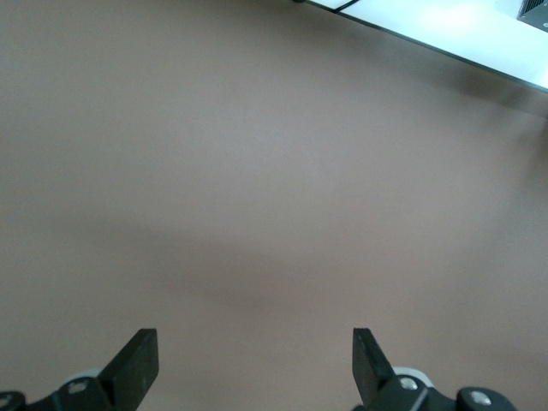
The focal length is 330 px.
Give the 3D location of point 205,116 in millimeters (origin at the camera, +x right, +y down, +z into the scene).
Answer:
(-122, -161, 572)

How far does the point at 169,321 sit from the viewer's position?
589 millimetres

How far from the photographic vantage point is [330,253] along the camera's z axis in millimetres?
620

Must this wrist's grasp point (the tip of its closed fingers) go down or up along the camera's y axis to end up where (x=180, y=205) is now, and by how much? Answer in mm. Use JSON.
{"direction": "up", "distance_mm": 69}

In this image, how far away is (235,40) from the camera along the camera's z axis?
0.569m

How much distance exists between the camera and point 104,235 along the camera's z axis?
1.852 ft

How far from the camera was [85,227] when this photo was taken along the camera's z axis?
55.9 centimetres

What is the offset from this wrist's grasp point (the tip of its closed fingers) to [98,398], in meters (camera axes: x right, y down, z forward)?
(-0.043, -0.006, -0.067)

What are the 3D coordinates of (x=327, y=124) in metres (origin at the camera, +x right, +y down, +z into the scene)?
(0.092, -0.153, 0.601)

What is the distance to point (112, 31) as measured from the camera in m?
0.542

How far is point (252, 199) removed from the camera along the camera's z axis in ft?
1.946

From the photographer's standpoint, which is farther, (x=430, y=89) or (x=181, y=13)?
(x=430, y=89)

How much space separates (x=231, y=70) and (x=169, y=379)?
1.842 feet

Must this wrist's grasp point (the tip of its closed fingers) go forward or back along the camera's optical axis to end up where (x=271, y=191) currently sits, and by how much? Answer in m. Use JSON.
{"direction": "forward", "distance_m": 0.433}

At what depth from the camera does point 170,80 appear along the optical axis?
0.559m

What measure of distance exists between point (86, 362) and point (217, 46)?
1.951ft

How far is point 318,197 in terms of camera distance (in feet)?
1.998

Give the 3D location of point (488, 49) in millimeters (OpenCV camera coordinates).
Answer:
(397, -300, 616)

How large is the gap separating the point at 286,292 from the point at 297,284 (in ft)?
0.082

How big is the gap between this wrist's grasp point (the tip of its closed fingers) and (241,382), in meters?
0.524

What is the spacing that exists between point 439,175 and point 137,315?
0.617 m

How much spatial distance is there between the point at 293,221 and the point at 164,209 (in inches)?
8.95

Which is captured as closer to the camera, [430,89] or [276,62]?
[276,62]

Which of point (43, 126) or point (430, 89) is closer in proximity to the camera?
point (43, 126)

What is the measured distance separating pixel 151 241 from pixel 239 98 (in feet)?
0.954
